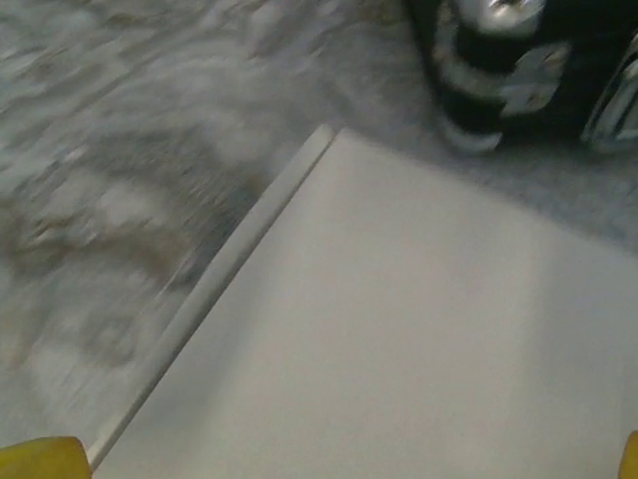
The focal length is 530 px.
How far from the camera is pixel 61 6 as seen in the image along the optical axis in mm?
227

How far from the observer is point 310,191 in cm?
12.8

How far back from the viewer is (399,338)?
10.8cm

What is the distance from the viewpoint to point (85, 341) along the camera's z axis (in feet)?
0.495

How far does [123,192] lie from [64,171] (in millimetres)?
24

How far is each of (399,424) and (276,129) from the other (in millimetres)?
116

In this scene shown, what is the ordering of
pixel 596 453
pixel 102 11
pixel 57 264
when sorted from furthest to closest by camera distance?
pixel 102 11 → pixel 57 264 → pixel 596 453

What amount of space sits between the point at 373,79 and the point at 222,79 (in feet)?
0.181

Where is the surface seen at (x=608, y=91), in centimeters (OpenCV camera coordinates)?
(7.6, -3.9, 13.8)

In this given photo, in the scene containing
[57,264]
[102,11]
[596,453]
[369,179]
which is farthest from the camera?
[102,11]

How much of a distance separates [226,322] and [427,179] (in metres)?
0.058

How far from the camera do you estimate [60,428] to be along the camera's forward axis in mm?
139

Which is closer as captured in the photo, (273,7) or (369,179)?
(369,179)

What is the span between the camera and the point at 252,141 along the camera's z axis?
183 mm

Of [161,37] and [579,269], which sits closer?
[579,269]

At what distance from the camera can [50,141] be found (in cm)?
19.0

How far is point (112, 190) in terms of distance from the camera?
0.177 m

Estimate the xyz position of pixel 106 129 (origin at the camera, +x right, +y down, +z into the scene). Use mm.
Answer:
(-74, -38, 191)

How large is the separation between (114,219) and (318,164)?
7.6cm

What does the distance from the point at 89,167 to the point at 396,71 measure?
0.112m

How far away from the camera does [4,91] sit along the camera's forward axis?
0.672 ft

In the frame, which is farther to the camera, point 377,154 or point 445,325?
point 377,154

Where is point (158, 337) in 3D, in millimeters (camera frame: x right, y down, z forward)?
(-45, 28, 149)
